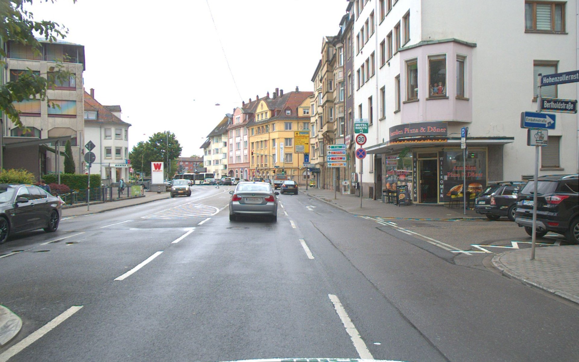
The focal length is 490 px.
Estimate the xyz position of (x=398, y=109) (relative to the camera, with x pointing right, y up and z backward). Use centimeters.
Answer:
(609, 382, -2846)

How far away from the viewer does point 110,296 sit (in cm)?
620

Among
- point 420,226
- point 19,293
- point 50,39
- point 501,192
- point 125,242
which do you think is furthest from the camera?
point 501,192

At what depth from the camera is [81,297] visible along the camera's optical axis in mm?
6145

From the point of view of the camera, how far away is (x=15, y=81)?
5.09 meters

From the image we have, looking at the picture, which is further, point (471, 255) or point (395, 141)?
point (395, 141)

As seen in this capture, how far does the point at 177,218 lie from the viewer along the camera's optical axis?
18585 millimetres

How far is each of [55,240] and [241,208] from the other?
5.91m

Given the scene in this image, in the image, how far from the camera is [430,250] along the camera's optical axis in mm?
10798

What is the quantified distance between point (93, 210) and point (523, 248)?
70.9ft

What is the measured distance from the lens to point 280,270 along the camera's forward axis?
8.04m

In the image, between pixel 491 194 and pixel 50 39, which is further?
pixel 491 194

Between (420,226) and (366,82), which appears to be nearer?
(420,226)

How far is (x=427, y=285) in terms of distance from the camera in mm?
7163

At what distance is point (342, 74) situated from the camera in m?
47.5

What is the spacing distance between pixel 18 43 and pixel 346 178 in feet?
141

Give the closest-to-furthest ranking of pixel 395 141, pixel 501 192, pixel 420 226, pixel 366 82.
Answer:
pixel 420 226, pixel 501 192, pixel 395 141, pixel 366 82

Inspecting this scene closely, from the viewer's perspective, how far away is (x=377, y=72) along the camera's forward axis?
108ft

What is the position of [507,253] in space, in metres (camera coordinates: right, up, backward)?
(4.58, -1.53, -10.43)

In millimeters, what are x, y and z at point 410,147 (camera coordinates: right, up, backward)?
(6068, 1549, -25490)

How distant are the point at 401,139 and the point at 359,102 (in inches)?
511

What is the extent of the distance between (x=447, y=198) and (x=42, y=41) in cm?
2161

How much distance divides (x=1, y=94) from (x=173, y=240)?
7386mm
